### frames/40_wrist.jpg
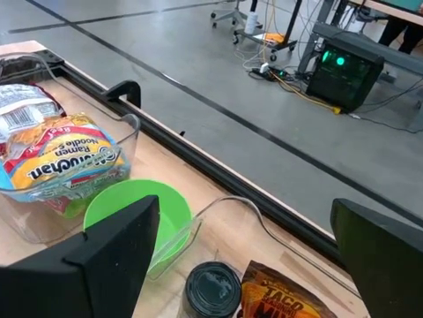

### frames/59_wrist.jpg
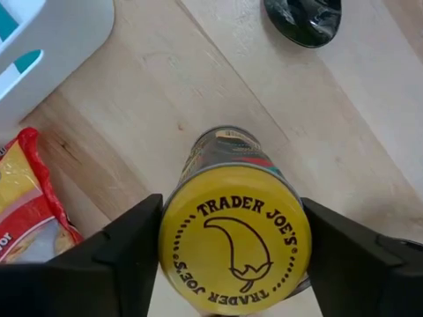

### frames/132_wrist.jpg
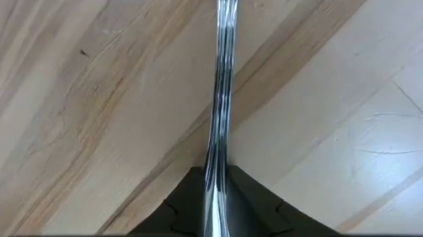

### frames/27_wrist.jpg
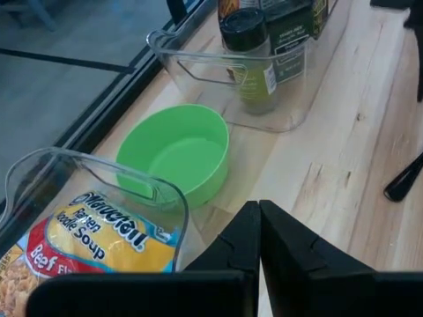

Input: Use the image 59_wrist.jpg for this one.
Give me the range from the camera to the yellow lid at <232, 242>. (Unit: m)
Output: 0.08
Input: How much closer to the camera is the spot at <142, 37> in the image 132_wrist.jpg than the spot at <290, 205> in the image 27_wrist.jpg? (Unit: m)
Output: 0.17
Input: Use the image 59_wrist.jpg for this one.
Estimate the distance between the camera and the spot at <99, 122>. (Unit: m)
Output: 0.19
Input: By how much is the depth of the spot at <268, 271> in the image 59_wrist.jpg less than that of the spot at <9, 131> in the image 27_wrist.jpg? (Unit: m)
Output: 2.12
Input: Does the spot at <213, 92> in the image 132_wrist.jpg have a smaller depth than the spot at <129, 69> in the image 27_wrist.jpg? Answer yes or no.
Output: yes
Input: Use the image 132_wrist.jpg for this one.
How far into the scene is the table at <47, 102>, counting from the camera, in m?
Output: 0.10
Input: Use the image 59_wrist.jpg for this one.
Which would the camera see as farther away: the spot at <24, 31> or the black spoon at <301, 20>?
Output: black spoon at <301, 20>
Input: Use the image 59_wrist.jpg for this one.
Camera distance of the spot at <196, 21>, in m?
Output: 0.17
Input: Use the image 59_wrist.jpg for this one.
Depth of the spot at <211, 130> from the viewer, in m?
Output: 0.18
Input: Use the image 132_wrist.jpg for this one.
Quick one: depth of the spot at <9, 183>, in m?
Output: 0.11
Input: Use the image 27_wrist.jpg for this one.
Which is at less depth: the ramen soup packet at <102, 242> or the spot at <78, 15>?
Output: ramen soup packet at <102, 242>
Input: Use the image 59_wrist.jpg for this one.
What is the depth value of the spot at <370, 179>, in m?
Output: 0.19
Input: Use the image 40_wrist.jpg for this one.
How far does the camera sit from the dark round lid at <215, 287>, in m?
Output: 0.22
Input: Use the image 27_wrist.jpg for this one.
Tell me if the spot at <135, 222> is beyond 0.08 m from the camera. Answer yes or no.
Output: yes
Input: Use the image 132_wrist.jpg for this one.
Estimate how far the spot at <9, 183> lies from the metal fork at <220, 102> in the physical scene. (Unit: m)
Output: 0.10
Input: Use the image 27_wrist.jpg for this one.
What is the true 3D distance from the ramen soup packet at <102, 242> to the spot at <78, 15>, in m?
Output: 3.69
